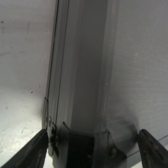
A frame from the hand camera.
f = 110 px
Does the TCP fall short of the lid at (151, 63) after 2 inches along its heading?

no

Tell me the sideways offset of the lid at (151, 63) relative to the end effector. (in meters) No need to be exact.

For the lid at (151, 63): 0.05 meters to the right.

